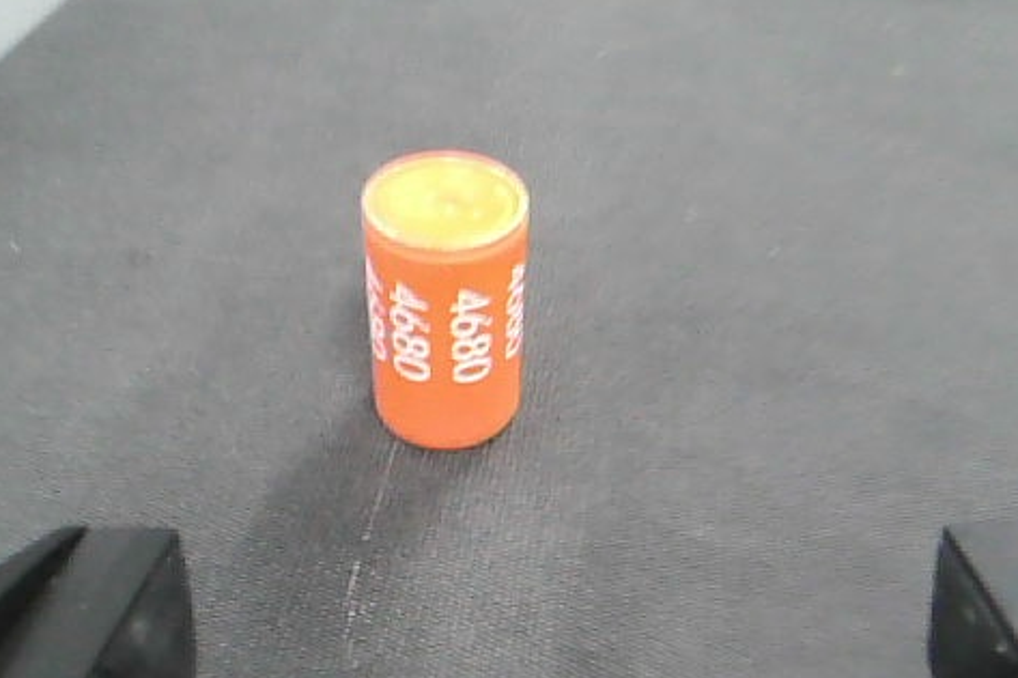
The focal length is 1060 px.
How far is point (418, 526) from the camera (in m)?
0.29
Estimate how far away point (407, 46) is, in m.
0.50
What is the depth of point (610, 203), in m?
0.41
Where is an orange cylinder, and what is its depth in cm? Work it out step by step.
Position in the image: (444, 214)
Edge pixels: (445, 151), (445, 448)
Size in pixels = 448 - 151 = 297 px
Real size ≈ 8.4 cm
Distance = focal length × real size / size in pixels = 1060 × 8.4 / 297 = 30.0 cm
